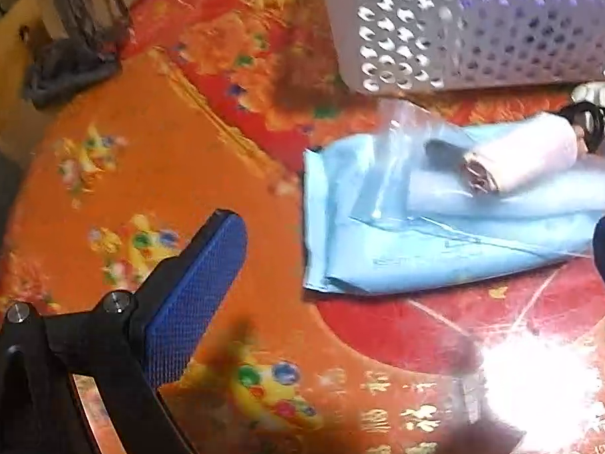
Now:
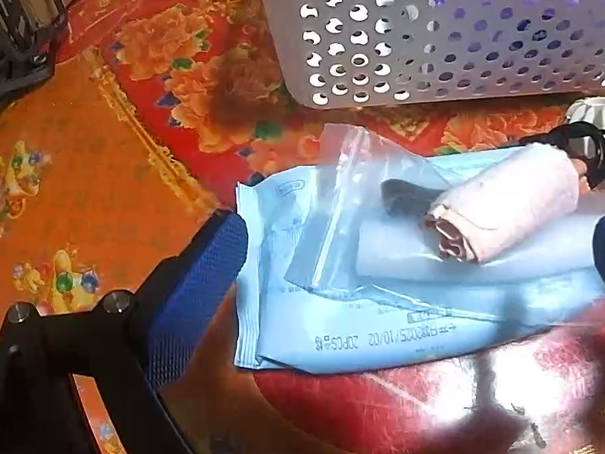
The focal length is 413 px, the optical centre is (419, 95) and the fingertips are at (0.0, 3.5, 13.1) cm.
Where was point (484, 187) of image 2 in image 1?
[503, 137]
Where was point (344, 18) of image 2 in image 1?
[392, 19]
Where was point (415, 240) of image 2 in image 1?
[451, 182]
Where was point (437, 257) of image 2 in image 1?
[469, 193]
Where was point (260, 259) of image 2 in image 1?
[326, 206]
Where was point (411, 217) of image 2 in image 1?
[448, 168]
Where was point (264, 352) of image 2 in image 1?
[332, 274]
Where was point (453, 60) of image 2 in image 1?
[478, 52]
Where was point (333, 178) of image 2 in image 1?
[386, 141]
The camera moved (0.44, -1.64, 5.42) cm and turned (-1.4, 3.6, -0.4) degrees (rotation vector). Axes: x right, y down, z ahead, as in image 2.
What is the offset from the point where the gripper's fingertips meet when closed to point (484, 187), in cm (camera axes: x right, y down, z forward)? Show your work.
Match in image 1: (503, 137)
Lens distortion: small
With the camera's turn undone = (503, 137) rotated by (1.4, -3.6, 0.4) degrees = (476, 127)
Disparity in y = 127 - 187 = -60 px
Pixels from centre = 127 - 95 = 32 px
Depth = (focal length · move down - pixels from centre · move ahead) / disparity = (413 · (-1.64) - 32 · 5.42) / (-60) = (-677.32 - 173.44) / (-60) = -850.76 / (-60) = 14.2 cm
Right of the camera = (x - centre x) · depth / focal length = (484 - 419) · 14.2 / 413 = 2.2 cm
Down from the camera = (y - centre y) · depth / focal length = (187 - 95) · 14.2 / 413 = 3.2 cm
From the fingertips = (right, down, depth) - fingertips = (2.2, 3.2, 14.2) - (0.0, 3.5, 13.1) = (2.2, -0.3, 1.1) cm
Would the fingertips close on that exact spot? maybe
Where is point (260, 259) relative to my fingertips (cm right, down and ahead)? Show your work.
Match in image 1: (326, 206)
Lens distortion: too large to triangulate
Depth ≈ 15.6 cm
Right of the camera ≈ -6.7 cm
Down from the camera ≈ 7.0 cm
From the fingertips = (right, down, depth) - fingertips = (-6.7, 7.0, 15.6) - (0.0, 3.5, 13.1) = (-6.7, 3.5, 2.5) cm
Would the fingertips close on that exact spot? no
